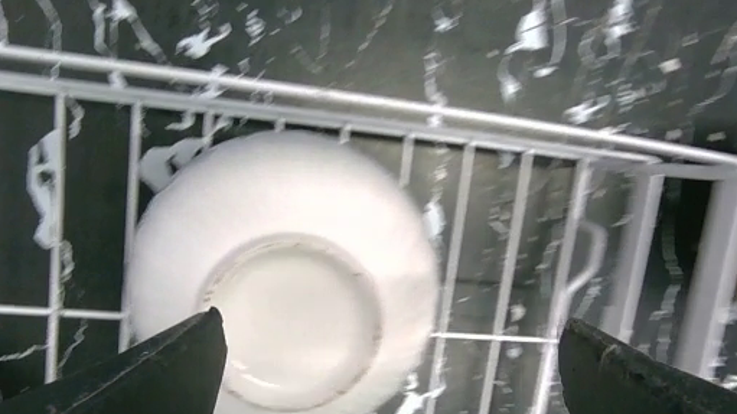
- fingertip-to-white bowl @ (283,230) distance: 4.9 cm.
